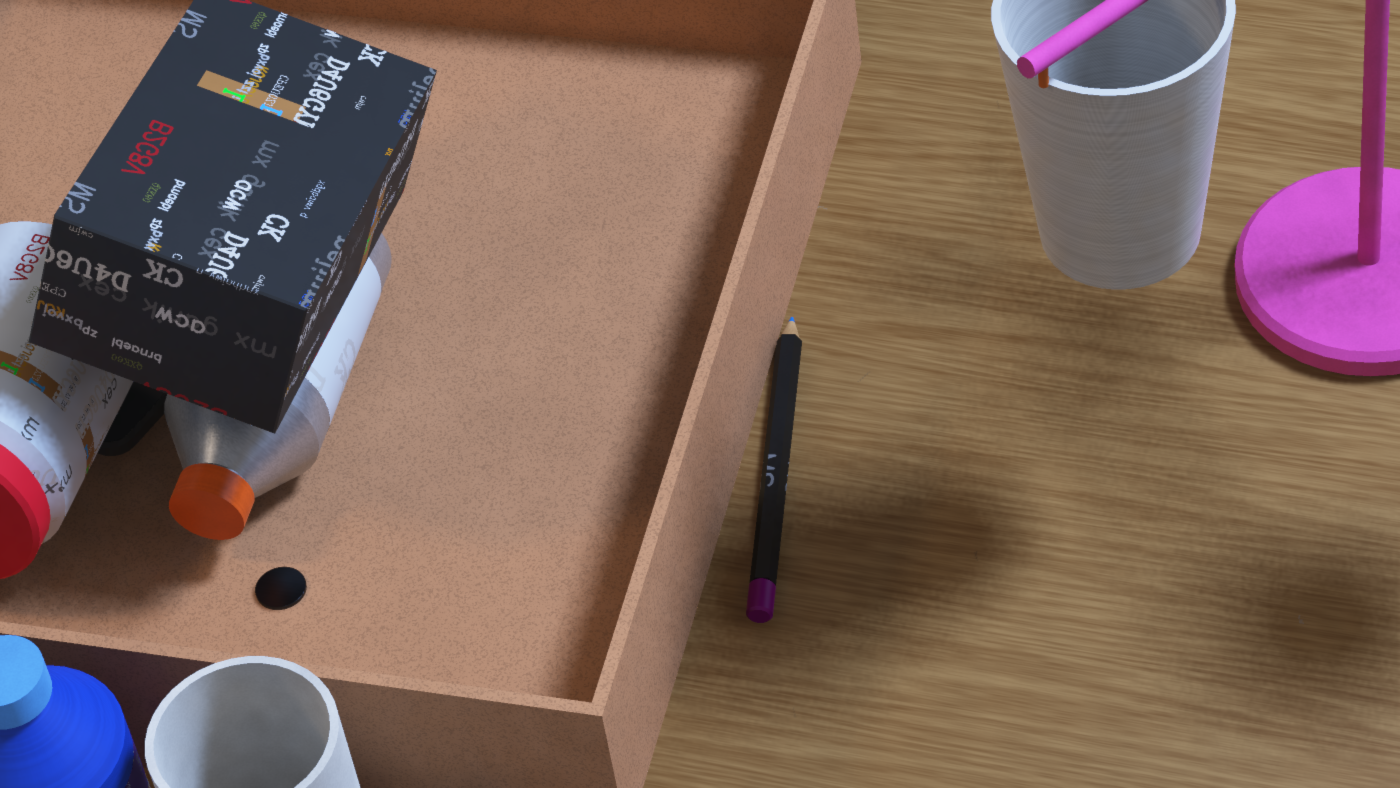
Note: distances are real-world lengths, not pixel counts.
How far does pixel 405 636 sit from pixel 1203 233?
363 millimetres

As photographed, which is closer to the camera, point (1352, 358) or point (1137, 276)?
point (1137, 276)

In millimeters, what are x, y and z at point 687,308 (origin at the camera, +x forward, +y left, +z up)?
(1577, 5, 34)

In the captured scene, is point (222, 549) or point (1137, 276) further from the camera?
point (222, 549)

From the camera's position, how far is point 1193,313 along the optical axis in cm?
155.1

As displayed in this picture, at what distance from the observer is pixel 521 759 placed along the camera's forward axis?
1.394 meters

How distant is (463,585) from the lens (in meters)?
1.497

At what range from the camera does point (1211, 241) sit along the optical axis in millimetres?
1575

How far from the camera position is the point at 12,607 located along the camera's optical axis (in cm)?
151.3

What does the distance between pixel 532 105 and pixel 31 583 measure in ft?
1.005

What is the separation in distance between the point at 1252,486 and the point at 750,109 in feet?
0.949

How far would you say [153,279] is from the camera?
1412mm

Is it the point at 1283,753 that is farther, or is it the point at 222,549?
the point at 222,549

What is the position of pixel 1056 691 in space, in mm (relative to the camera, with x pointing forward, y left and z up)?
(1439, -131, -109)

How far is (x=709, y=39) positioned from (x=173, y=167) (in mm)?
306

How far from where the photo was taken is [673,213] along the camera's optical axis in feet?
5.290

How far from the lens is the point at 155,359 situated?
4.707 feet
